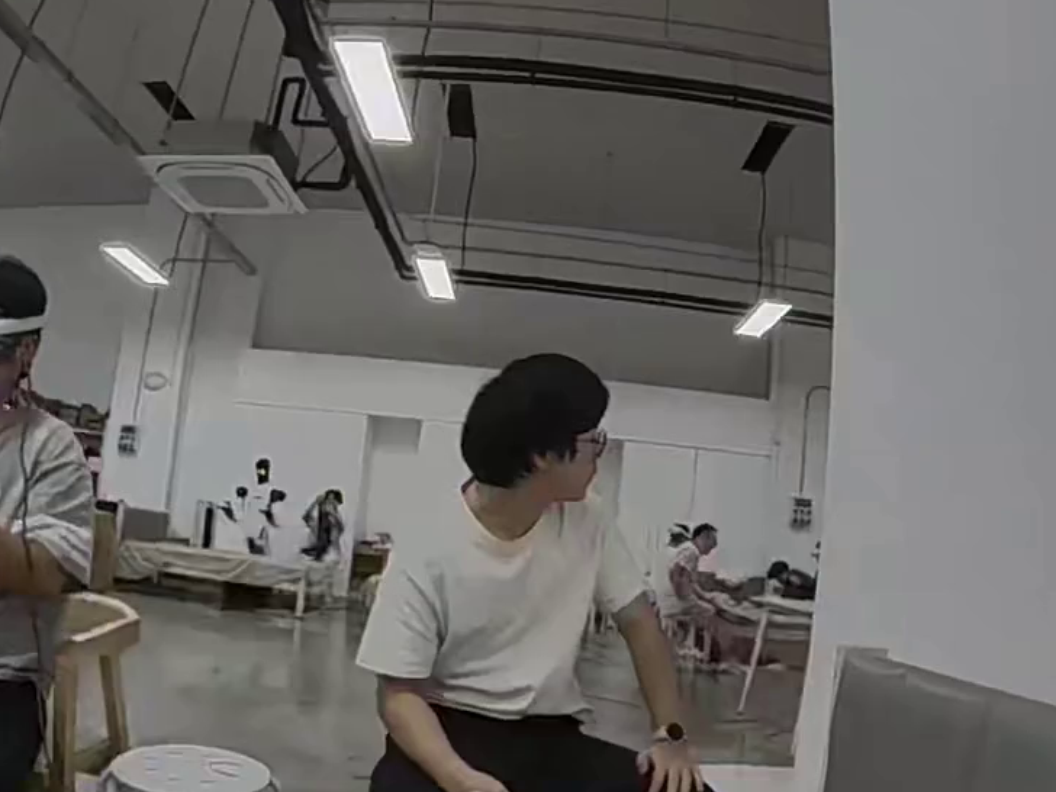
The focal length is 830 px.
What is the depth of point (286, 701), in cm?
444.8
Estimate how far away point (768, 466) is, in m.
9.736
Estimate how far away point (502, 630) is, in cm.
141.5
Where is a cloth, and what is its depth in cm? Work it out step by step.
Pixel: (482, 621)
Endpoints: (455, 707), (547, 511)
Span in pixels = √((547 − 455)² + (707 − 511)²) = 217 px
Real span ≈ 38.1 cm
Depth = focal length × real span ÷ span in pixels = 830 × 38.1 ÷ 217 = 145.7 cm
